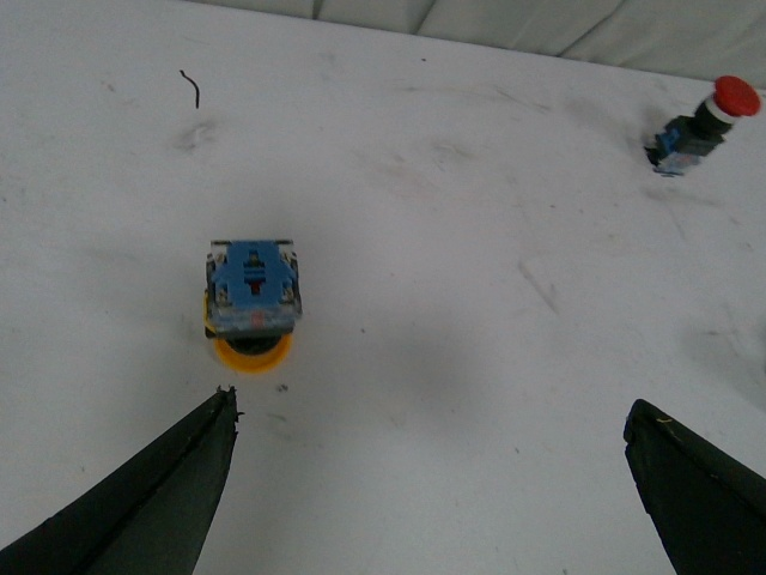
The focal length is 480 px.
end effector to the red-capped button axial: 29.4 centimetres.
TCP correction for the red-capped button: 24.9 centimetres right / 2.2 centimetres up.
